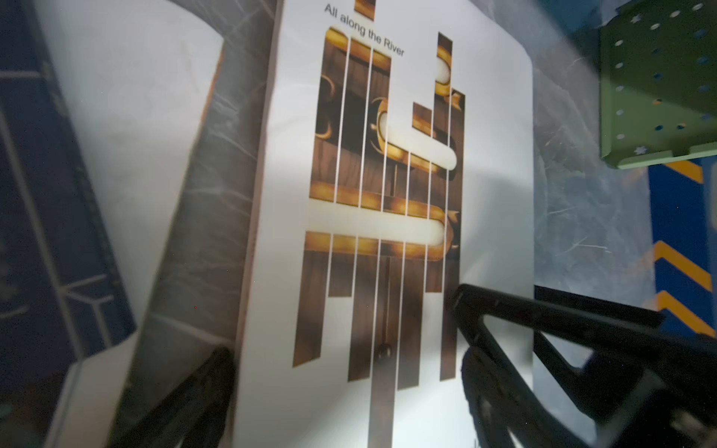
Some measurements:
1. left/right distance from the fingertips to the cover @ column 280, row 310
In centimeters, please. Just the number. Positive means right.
-2
